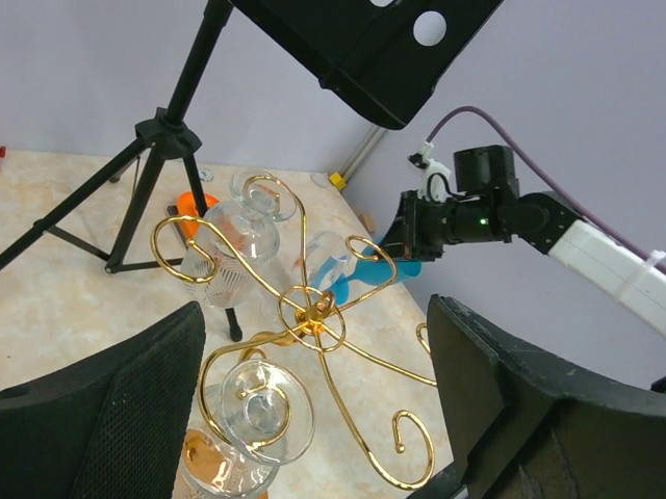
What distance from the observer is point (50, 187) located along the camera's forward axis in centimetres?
66.5

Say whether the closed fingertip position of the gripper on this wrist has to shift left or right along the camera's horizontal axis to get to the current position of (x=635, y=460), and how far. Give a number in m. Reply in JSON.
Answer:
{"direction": "right", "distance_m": 0.041}

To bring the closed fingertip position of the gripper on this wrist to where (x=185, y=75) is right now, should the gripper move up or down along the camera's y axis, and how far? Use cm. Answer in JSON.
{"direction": "up", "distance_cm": 18.9}

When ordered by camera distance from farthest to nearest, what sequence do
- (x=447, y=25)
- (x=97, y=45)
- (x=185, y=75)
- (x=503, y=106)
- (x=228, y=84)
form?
(x=503, y=106) → (x=228, y=84) → (x=97, y=45) → (x=185, y=75) → (x=447, y=25)

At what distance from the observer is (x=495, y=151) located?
0.55 metres

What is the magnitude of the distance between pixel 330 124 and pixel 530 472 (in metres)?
0.99

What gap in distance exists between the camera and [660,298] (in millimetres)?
460

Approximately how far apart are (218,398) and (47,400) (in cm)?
16.8

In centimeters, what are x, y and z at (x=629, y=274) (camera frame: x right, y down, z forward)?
(30.9, 2.7, 47.3)

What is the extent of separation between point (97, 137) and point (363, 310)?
566mm

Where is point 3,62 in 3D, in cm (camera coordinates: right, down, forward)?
(-43.7, -24.8, 57.8)

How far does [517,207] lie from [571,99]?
0.43 m

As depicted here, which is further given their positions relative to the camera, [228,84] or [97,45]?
[228,84]

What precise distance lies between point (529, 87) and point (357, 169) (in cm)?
45.2

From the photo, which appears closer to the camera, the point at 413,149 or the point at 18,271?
the point at 18,271

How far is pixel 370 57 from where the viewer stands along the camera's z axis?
321 millimetres

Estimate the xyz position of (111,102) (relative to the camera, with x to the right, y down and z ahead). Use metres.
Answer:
(-0.352, -0.234, 0.700)

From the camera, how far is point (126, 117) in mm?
736

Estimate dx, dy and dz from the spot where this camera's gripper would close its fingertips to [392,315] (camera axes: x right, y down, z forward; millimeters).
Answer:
(125, 116, 775)

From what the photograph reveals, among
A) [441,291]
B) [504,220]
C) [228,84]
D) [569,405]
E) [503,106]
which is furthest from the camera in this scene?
[441,291]

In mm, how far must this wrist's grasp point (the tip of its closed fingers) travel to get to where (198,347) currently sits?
41

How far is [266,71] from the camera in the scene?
0.81 m

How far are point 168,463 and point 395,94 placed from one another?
0.29 metres

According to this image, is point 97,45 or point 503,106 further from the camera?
point 503,106

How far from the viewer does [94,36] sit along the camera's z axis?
24.03 inches

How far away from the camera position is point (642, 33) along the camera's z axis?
733mm

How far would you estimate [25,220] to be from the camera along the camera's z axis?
0.61m
